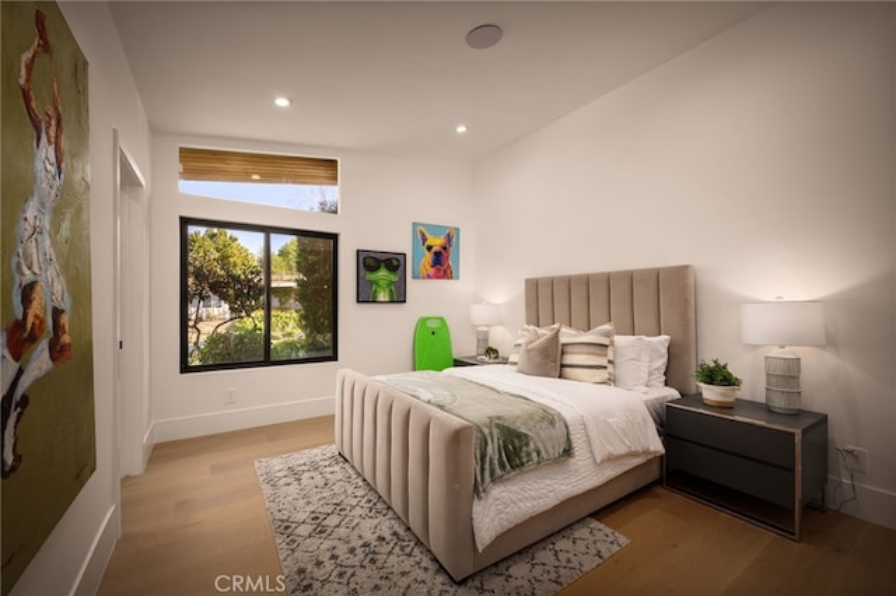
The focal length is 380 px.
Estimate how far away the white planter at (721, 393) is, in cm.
227.9
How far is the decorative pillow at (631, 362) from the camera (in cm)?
278.3
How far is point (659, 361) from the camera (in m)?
2.76
